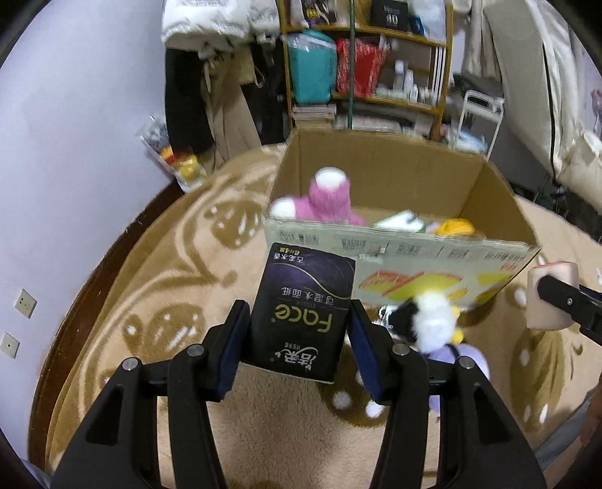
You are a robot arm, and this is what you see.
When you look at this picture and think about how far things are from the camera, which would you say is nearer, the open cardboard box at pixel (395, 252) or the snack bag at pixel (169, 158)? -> Going with the open cardboard box.
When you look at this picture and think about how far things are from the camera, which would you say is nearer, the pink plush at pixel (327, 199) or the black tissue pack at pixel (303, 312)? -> Going with the black tissue pack.
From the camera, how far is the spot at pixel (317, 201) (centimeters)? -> 15.8 centimeters, roughly.
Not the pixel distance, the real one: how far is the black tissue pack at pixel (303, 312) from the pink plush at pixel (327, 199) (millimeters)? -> Roughly 82 millimeters in a straight line.
